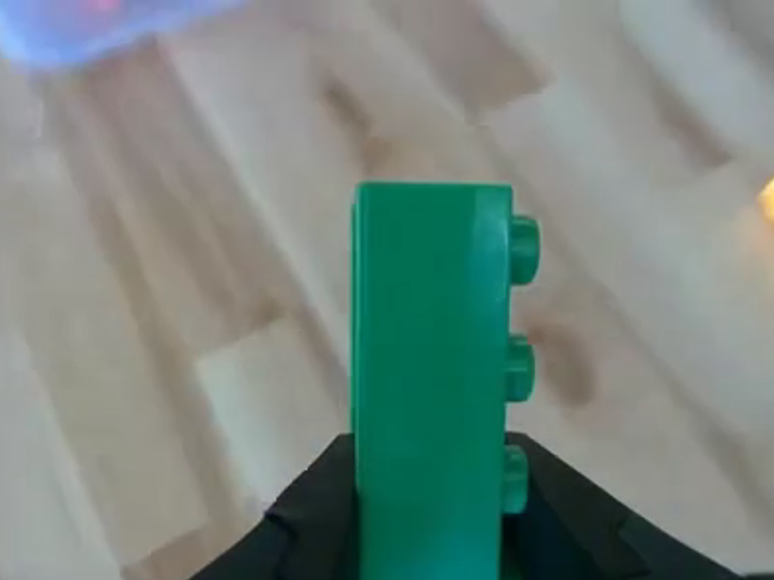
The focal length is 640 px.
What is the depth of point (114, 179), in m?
0.230
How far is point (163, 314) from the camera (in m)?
0.212
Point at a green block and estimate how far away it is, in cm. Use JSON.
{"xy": [445, 247], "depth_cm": 8.2}
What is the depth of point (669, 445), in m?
0.203
